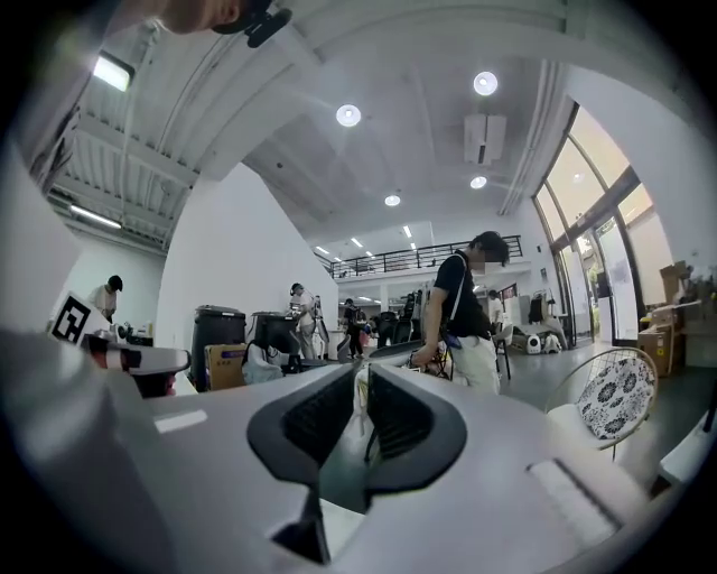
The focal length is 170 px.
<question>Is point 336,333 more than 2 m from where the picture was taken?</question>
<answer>yes</answer>
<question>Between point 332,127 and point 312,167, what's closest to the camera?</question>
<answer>point 332,127</answer>
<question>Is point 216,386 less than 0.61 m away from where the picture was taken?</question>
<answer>no</answer>
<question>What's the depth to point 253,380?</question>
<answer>1.09 m</answer>
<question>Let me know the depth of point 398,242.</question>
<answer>7.00 m</answer>
